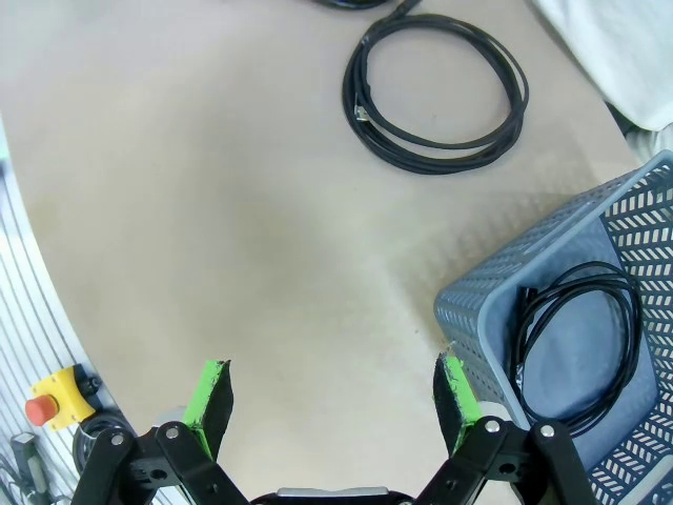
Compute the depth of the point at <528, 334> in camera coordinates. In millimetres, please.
308 mm
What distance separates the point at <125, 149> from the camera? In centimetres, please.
30.7 cm
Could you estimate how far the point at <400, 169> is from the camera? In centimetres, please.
31.3 cm
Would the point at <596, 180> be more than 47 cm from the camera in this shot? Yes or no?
no
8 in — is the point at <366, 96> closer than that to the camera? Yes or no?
no
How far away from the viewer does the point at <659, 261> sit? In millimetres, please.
256 mm
